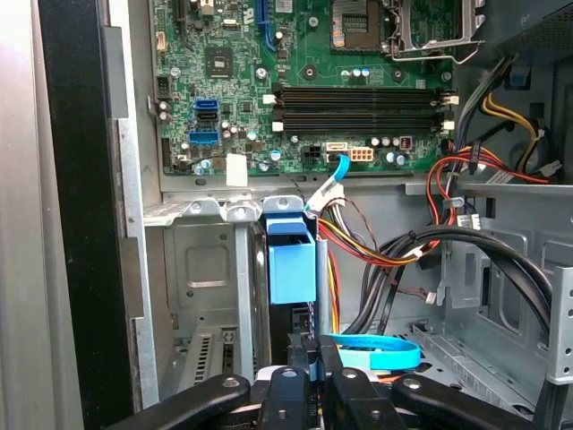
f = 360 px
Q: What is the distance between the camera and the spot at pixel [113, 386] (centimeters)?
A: 13.6 centimeters.
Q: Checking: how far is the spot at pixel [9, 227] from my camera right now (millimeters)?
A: 290 millimeters.
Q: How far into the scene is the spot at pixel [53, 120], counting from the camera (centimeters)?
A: 12.3 centimeters.
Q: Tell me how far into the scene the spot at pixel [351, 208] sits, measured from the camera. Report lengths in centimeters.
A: 32.3 centimeters.
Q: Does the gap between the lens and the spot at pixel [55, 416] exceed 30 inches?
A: No.
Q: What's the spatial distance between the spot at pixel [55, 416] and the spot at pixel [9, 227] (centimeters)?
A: 17.0 centimeters.
